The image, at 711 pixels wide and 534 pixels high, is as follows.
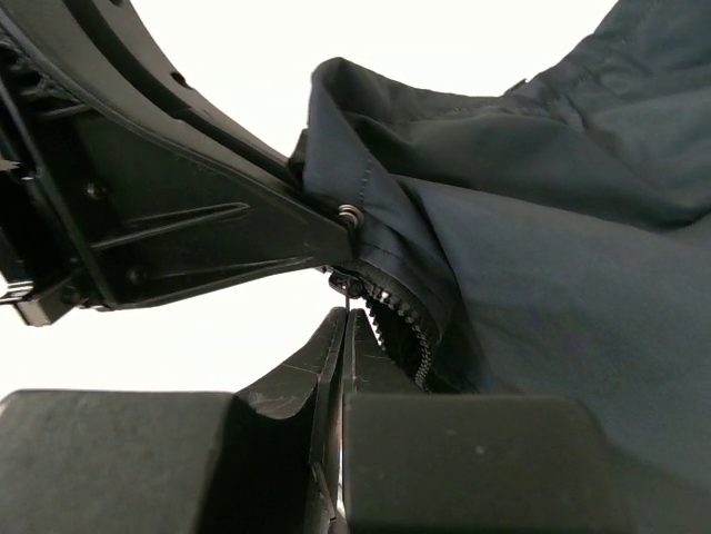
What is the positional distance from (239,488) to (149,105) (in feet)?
0.41

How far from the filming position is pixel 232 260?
0.15 meters

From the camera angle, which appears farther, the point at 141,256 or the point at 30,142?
the point at 141,256

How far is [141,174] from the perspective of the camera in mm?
134

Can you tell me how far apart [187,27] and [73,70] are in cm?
49.2

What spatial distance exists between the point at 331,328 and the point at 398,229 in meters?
0.04

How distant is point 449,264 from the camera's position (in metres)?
0.15

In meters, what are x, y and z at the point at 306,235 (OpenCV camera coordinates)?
(-0.019, -0.009, 0.142)

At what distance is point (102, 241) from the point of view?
0.450 feet

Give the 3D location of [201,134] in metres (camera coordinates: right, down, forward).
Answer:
(-0.051, -0.041, 0.136)

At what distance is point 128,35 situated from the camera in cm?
14.3

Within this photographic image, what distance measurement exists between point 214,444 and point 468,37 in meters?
0.60

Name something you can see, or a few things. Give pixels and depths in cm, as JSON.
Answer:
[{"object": "zipper teeth", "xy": [423, 349], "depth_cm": 15.2}]

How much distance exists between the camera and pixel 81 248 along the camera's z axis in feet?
0.44

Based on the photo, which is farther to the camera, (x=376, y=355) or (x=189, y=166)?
(x=189, y=166)

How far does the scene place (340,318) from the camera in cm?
13.4

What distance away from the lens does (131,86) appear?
0.13 metres

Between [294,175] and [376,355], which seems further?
[294,175]
